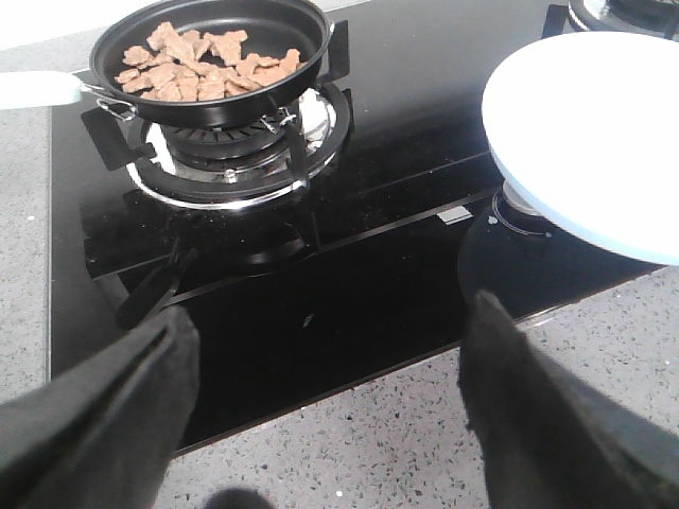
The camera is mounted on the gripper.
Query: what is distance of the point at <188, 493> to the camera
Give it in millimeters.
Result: 250 mm
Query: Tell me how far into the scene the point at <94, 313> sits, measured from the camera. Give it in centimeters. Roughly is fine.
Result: 32 cm
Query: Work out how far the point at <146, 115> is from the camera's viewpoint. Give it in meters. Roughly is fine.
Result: 0.33 m
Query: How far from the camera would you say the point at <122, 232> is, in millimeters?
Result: 366 mm
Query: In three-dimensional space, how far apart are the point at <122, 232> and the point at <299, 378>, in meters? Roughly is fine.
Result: 0.17 m
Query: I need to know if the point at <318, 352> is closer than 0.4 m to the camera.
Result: yes
